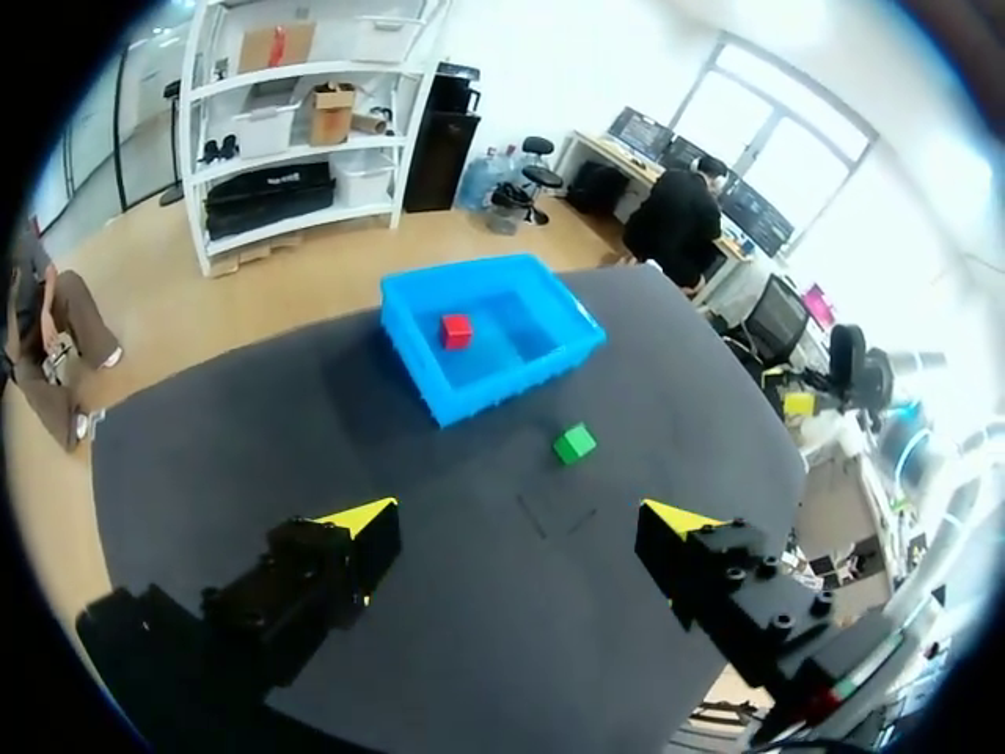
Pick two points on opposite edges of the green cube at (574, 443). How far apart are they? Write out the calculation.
Real size ≈ 4.1 cm
Opposite edges: (558, 455), (589, 434)
Size in the image = √((589 − 558)² + (455 − 434)²) = 37 px
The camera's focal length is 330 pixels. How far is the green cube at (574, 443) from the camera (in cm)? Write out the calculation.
Depth = focal length × real size ÷ size in the image = 330 × 4.1 ÷ 37 = 36.6 cm
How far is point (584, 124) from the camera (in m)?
2.030
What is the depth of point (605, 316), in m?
0.552
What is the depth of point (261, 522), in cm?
20.7
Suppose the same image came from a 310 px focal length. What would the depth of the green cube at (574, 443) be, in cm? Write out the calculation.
Depth = focal length × real size ÷ size in the image = 310 × 4.1 ÷ 37 = 34.4 cm
